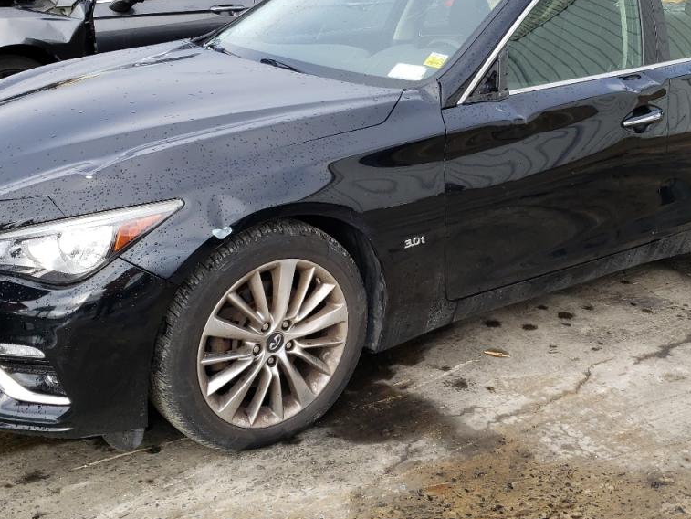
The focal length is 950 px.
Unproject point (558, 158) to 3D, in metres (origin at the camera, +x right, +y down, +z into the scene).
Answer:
(0.79, -0.37, 3.50)

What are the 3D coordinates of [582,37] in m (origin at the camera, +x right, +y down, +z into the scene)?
(0.94, -0.87, 3.68)

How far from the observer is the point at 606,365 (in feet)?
12.2

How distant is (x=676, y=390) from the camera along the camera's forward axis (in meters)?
3.53

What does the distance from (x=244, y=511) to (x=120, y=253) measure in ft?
2.64

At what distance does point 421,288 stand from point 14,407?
1.33 metres

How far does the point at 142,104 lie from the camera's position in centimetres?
318

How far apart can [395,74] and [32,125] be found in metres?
1.24

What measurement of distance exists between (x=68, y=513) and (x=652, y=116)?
2.62 m

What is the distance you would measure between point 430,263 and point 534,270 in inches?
21.9

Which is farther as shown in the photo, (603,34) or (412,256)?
(603,34)

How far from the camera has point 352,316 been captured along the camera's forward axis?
3.11 meters

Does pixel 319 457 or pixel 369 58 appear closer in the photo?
pixel 319 457

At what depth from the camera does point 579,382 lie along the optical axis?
11.7ft

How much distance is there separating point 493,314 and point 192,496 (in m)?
1.82

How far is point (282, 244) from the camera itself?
285 centimetres

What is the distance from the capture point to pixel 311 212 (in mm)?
2900

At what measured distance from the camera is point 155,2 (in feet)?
21.6

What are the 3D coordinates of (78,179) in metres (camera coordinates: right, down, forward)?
(-0.75, -0.22, 2.70)

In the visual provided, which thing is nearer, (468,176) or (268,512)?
(268,512)

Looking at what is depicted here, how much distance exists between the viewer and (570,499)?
9.30ft
